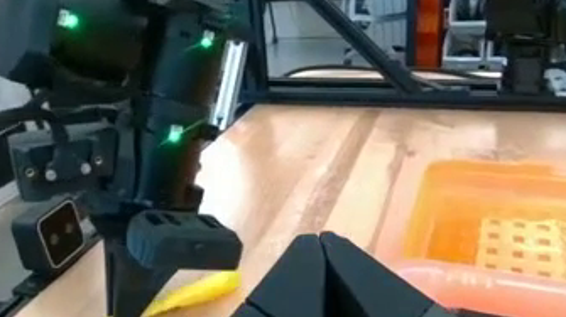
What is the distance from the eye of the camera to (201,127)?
31.9cm

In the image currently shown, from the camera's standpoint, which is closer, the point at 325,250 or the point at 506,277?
the point at 325,250

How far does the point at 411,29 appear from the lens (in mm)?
2577

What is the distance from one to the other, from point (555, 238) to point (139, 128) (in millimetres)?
304

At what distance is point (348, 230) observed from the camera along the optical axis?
45.2 cm

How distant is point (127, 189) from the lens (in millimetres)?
307

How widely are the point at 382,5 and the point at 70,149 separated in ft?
8.670

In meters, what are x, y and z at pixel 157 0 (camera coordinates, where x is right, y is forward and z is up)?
(-0.067, 0.288, 0.084)

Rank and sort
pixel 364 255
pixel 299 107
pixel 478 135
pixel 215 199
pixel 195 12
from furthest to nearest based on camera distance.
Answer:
pixel 299 107 > pixel 478 135 > pixel 215 199 > pixel 195 12 > pixel 364 255

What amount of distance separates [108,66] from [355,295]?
0.236 m

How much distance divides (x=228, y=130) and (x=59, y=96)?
41.2 centimetres

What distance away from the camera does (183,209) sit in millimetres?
322

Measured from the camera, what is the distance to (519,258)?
387 mm

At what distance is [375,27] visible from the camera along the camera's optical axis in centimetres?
281.1

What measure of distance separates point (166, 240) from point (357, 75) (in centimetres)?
60.0

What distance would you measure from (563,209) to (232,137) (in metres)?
0.374

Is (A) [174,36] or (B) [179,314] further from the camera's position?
(B) [179,314]

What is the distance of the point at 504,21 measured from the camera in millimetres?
650

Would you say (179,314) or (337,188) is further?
(337,188)

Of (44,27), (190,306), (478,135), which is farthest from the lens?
(478,135)

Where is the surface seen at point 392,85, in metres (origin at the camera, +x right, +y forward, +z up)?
(0.145, 0.735, 0.098)

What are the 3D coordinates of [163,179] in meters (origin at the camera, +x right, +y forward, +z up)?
(-0.069, 0.309, -0.012)

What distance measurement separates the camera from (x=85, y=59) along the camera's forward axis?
10.64 inches
